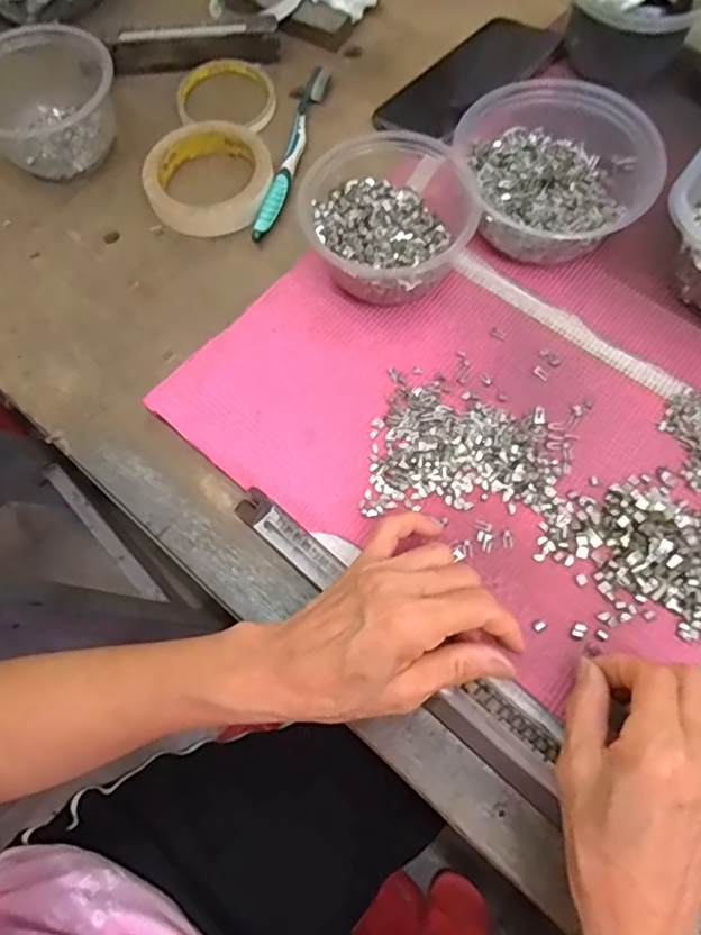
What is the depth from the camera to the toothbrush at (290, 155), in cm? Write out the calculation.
Edges: (323, 67), (258, 243)
Physical size across the line of sight ≈ 15.0 cm
Size in the image = √((323 − 258)² + (243 − 67)²) = 188 px
Focal length ≈ 630 px
Depth = focal length × physical size ÷ size in the image = 630 × 15.0 ÷ 188 = 50.3 cm
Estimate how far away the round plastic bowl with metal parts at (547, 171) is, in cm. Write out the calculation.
Edges: (454, 147), (665, 147)
Physical size across the line of sight ≈ 14.7 cm
Size in the image = 665 − 454 = 211 px
Depth = focal length × physical size ÷ size in the image = 630 × 14.7 ÷ 211 = 43.9 cm
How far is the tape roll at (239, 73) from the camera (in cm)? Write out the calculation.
Edges: (176, 96), (276, 96)
Physical size across the line of sight ≈ 8.6 cm
Size in the image = 276 − 176 = 100 px
Depth = focal length × physical size ÷ size in the image = 630 × 8.6 ÷ 100 = 54.2 cm
